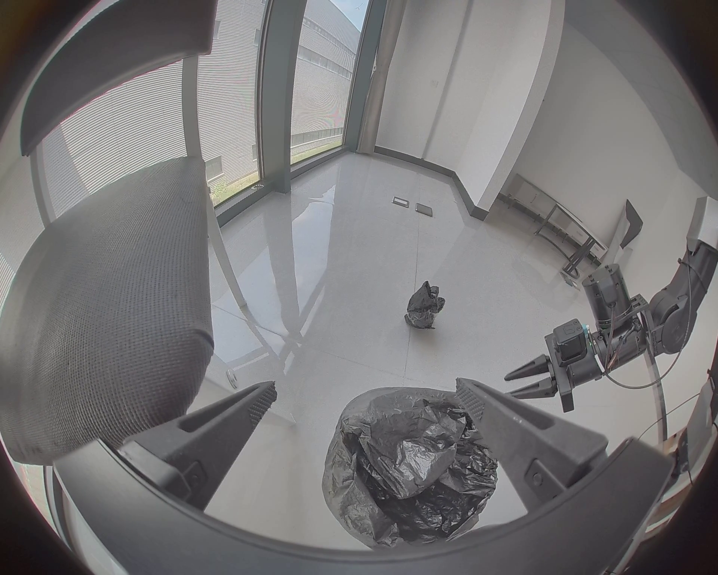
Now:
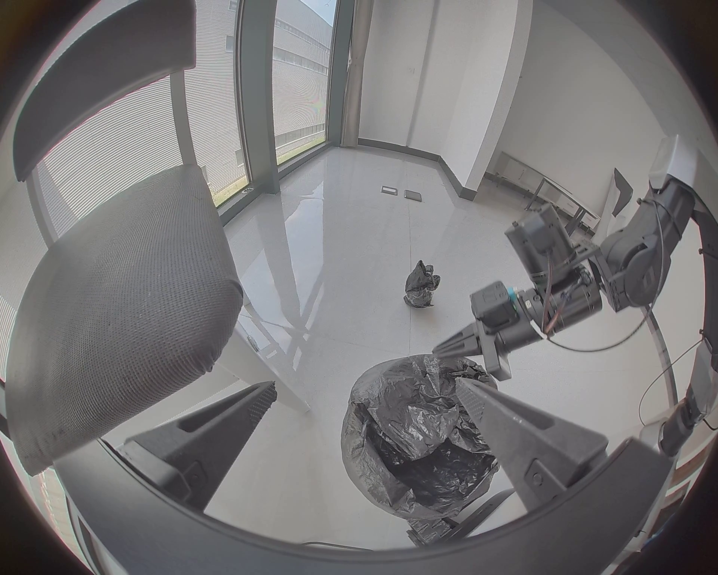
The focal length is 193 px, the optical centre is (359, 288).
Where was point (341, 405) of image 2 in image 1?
[328, 426]
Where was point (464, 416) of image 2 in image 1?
[457, 456]
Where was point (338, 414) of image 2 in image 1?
[325, 431]
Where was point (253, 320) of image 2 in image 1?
[248, 322]
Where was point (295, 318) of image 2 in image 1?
[291, 322]
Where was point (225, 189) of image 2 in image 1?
[238, 182]
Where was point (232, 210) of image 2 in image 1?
[240, 204]
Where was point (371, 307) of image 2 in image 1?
[370, 322]
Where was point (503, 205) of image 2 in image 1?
[513, 228]
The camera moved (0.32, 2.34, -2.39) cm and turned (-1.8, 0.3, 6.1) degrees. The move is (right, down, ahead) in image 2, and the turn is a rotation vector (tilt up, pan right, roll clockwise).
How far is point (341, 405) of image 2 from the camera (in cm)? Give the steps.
Match in image 1: (328, 426)
Lens distortion: too large to triangulate
Depth ≈ 42.7 cm
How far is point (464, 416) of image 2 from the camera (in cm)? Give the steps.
Match in image 1: (457, 456)
Lens distortion: too large to triangulate
Depth ≈ 22.6 cm
